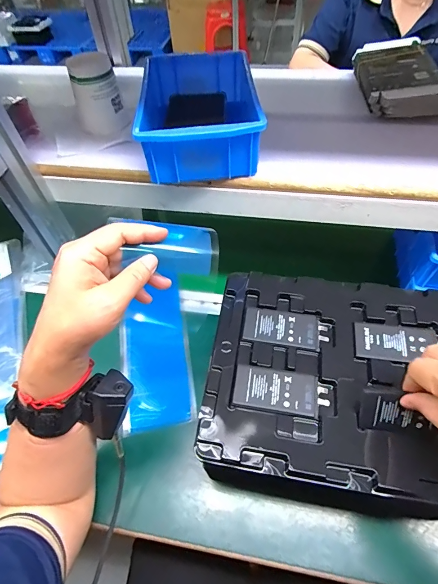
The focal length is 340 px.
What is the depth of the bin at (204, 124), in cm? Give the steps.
Edge pixels: (133, 123), (267, 122)
Physical size: about 16.3 cm
Apparent size = sqrt((267 - 133)^2 + (123 - 122)^2) = 134 px
Distance = focal length * physical size / apparent size = 340 * 16.3 / 134 = 41.4 cm
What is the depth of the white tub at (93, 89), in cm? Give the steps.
Edge pixels: (83, 52), (110, 137)
Physical size: about 11.7 cm
Apparent size = sqrt((110 - 83)^2 + (137 - 52)^2) = 89 px
Distance = focal length * physical size / apparent size = 340 * 11.7 / 89 = 44.7 cm
